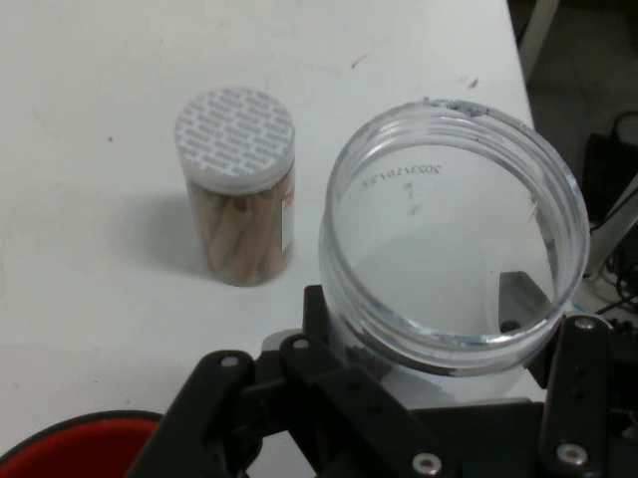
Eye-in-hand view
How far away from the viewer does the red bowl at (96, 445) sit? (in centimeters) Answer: Roughly 30.3 centimeters.
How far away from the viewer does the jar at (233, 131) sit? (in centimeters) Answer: Roughly 32.2 centimeters.
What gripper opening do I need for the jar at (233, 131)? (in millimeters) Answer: Probably around 59 millimeters.
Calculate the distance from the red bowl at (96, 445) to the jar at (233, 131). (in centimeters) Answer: Around 17.4 centimeters, point to point.
